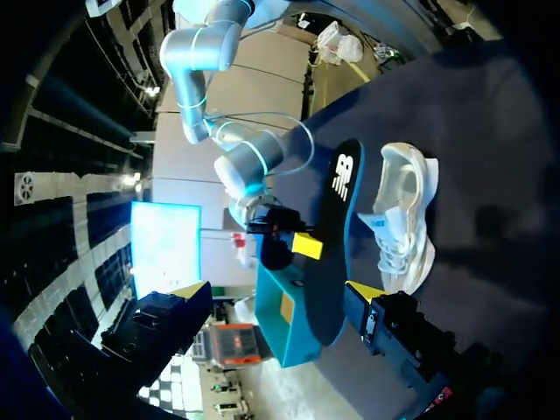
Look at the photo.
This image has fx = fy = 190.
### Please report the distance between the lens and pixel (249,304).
2.185 m

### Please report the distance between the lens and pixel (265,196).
0.391 m

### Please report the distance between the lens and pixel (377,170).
0.398 m

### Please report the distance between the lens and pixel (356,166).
0.182 m

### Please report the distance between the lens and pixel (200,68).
0.314 m

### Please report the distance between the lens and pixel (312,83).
2.153 m

